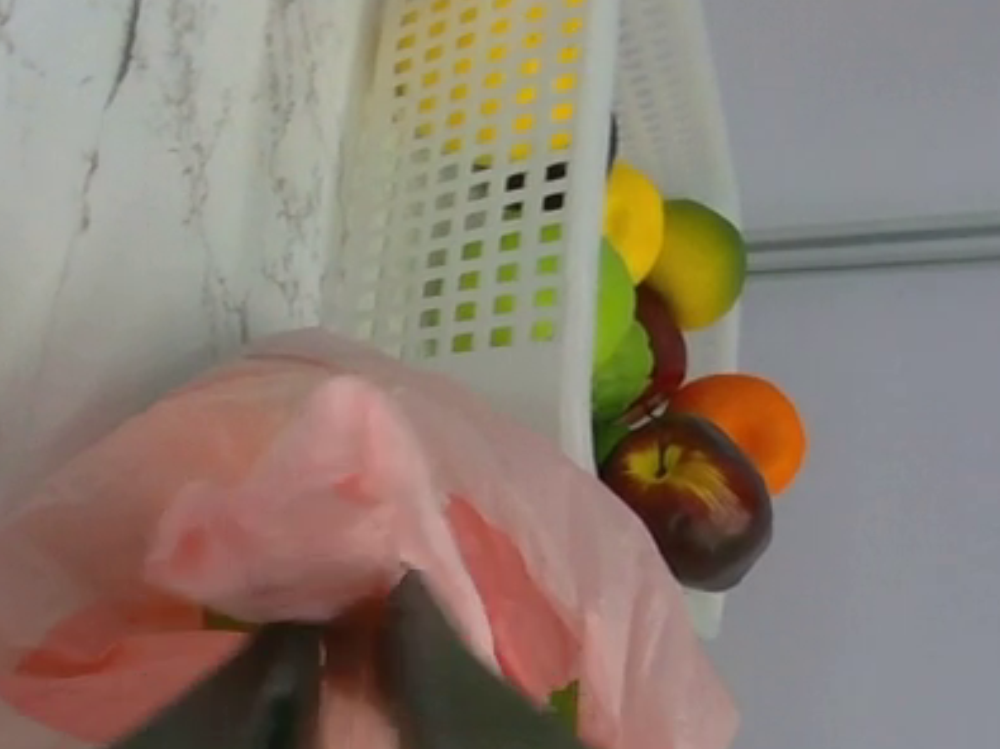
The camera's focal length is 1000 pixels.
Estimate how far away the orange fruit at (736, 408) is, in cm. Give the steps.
Physical size ≈ 7.0 cm
Opposite edges: (699, 377), (802, 463)
Size in pixels = √((802 − 699)² + (463 − 377)²) = 134 px
Distance from the camera = focal length × physical size ÷ size in pixels = 1000 × 7.0 ÷ 134 = 52.2 cm
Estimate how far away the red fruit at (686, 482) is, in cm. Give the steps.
Physical size ≈ 8.0 cm
Opposite edges: (644, 425), (749, 568)
Size in pixels = √((749 − 644)² + (568 − 425)²) = 177 px
Distance from the camera = focal length × physical size ÷ size in pixels = 1000 × 8.0 ÷ 177 = 45.2 cm
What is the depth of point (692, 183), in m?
0.550
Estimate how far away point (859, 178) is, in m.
0.664
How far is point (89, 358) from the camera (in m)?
0.249
